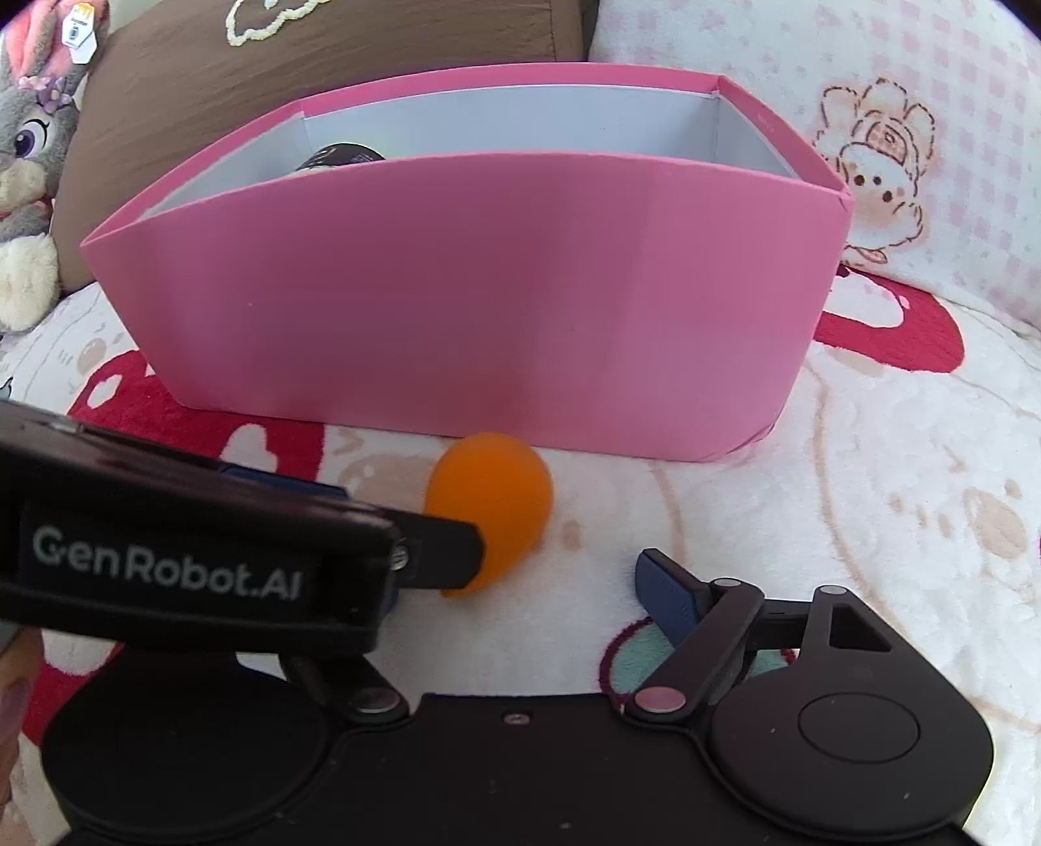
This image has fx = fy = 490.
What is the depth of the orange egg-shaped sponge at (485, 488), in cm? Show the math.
Real size ~ 4.2 cm
Endpoints: (472, 435), (506, 569)
Size in pixels = sqrt((506 - 472)**2 + (569 - 435)**2) = 138 px
Distance = focal length * real size / size in pixels = 490 * 4.2 / 138 = 14.9 cm
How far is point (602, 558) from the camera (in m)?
0.153
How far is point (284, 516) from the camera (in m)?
0.060
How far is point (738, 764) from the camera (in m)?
0.041
